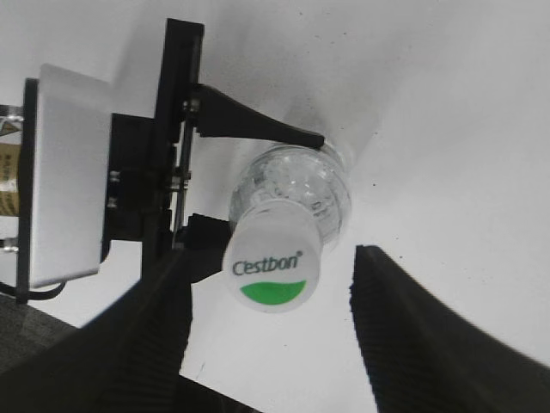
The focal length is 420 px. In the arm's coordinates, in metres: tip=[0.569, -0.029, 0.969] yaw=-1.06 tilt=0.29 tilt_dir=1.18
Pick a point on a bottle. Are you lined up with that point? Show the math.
Bottle: at (290, 204)
Going straight down, the gripper lands at: (278, 265)
Error right in the image ≈ 0.001 m
Error up in the image ≈ 0.014 m
Image right, in the arm's axes = (cos(yaw), sin(yaw)) = (cos(-1.06), sin(-1.06)) = (0.489, -0.872)
Image up, in the arm's axes = (-sin(yaw), cos(yaw)) = (0.872, 0.489)
Move = error right · image right + error up · image up = 0.001 · (0.489, -0.872) + 0.014 · (0.872, 0.489) = (0.013, 0.006) m
New position = tip + move = (0.569, -0.029) + (0.013, 0.006) = (0.582, -0.023) m
Length of the move = √(0.013² + 0.006²) = 0.014 m
Lined up (within 0.02 m)? 0.014 < 0.02, so yes
